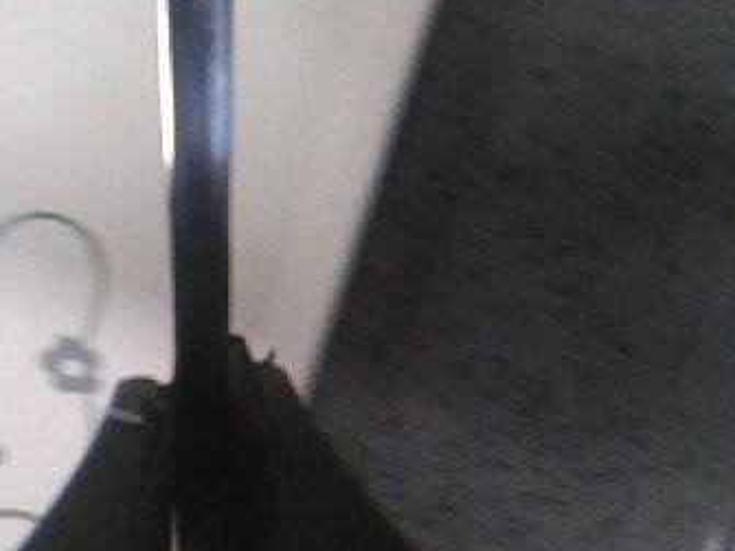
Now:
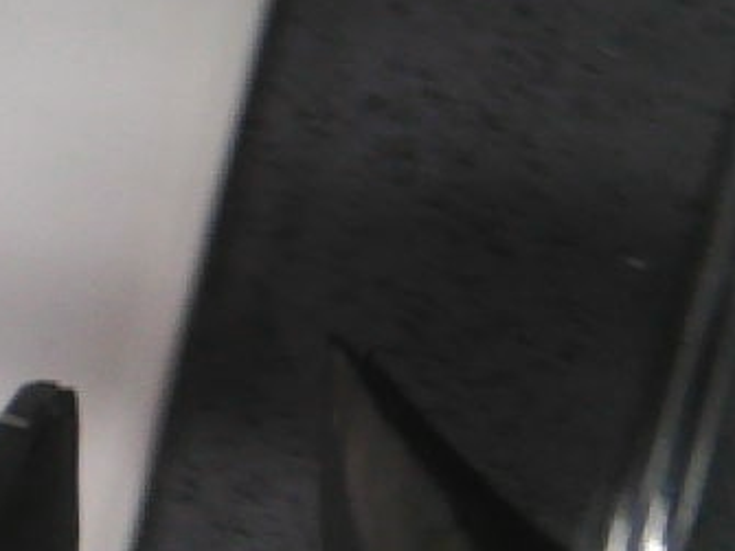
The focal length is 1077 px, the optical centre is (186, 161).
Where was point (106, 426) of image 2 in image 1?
hidden
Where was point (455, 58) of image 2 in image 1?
[609, 145]
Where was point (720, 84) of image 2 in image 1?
out of view
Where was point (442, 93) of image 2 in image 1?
[588, 179]
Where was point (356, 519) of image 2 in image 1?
on the gripper
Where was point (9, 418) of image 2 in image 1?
on the gripper
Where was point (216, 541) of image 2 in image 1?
out of view
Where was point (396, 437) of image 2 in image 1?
on the gripper
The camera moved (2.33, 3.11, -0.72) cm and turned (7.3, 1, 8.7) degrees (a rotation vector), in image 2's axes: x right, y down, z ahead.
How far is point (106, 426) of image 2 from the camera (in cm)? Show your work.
Match in image 1: hidden, so can't triangulate
Depth by eye ≈ 20.4 cm
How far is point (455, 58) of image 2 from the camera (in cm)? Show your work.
Match in image 1: (609, 145)
Lens distortion: small
Corrected for the turn = (609, 145) rotated by (-7.3, -1, -8.7) degrees = (592, 219)
Shift in y = 219 - 58 = 161 px
Pixels from centre = 219 - 161 = 58 px
Depth = (focal length × move down - pixels from centre × move ahead) / shift = (1077 × 3.11 - 58 × (-0.72)) / 161 = (3349.47 - (-41.76)) / 161 = 3391.23 / 161 = 21.1 cm
